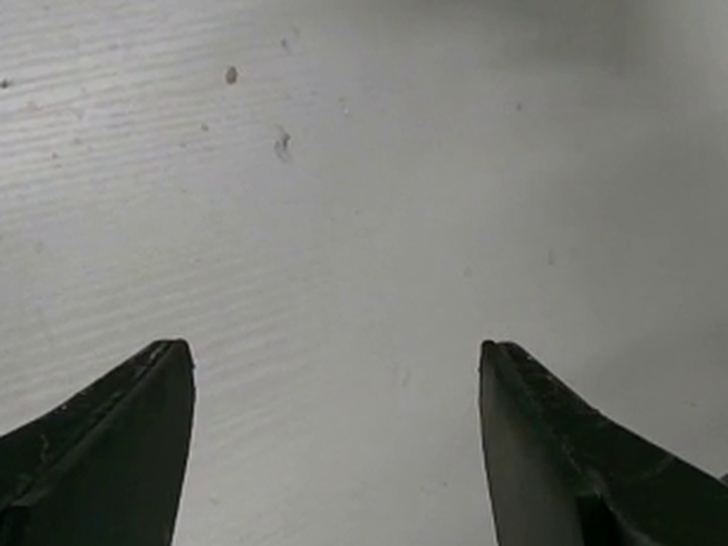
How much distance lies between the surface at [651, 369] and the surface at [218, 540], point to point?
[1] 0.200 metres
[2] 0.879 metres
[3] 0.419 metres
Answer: 1
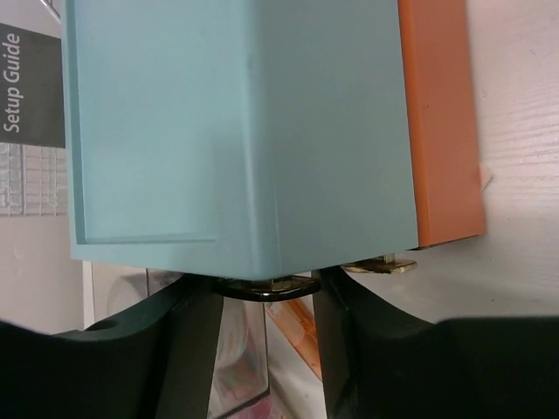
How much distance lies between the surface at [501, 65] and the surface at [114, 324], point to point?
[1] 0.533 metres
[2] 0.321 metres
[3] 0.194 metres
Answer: 3
